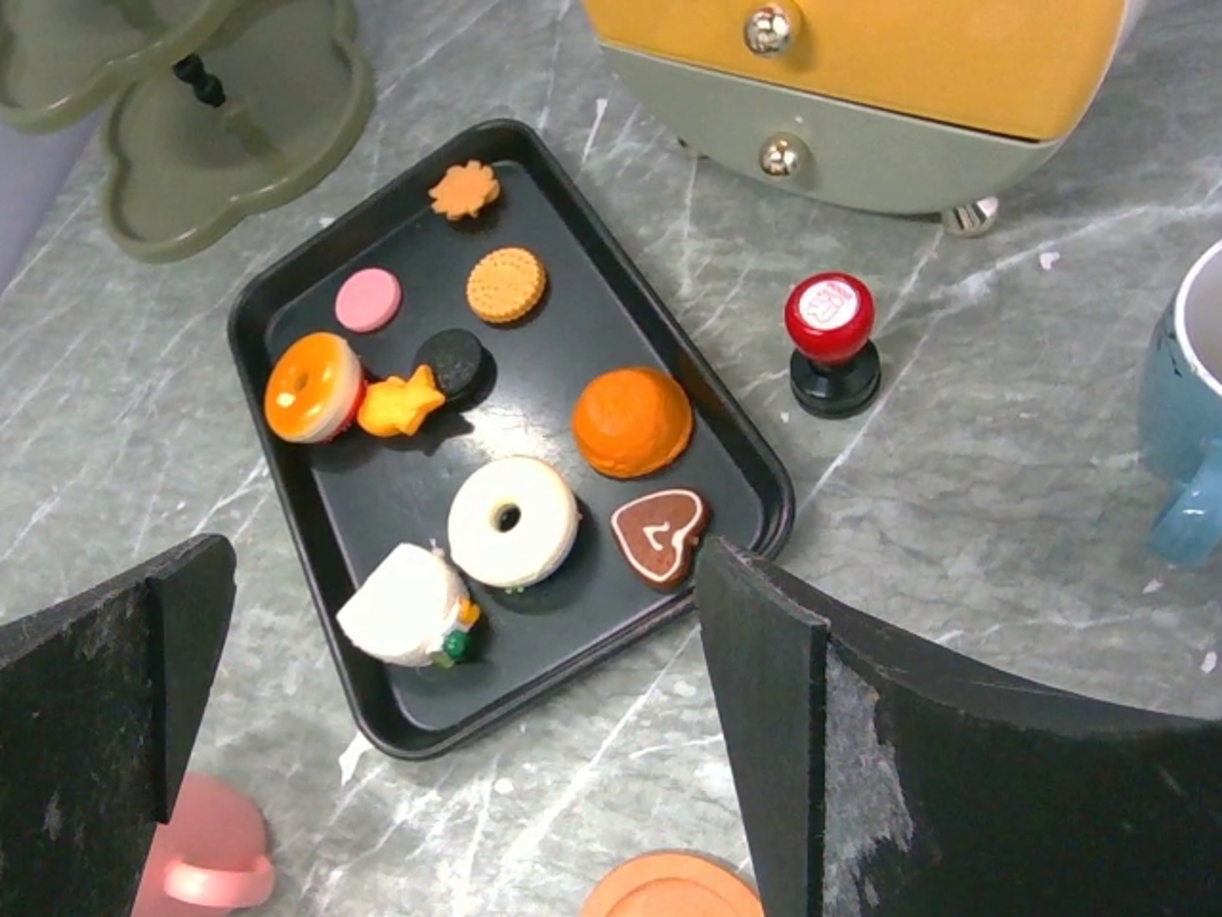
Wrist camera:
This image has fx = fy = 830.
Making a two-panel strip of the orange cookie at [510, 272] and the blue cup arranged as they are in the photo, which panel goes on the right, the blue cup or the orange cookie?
the blue cup
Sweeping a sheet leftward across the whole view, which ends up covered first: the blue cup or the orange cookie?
the blue cup
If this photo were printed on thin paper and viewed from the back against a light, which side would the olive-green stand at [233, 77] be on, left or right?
right
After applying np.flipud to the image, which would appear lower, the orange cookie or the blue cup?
the orange cookie
